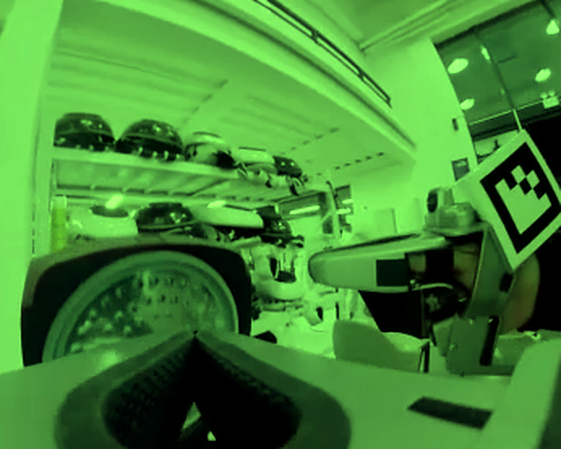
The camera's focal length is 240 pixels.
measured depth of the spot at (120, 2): 0.74 meters
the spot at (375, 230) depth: 4.62 meters
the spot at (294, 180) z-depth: 1.65 meters
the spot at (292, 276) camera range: 1.70 meters
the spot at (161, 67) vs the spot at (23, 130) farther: the spot at (161, 67)
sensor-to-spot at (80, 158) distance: 0.69 meters
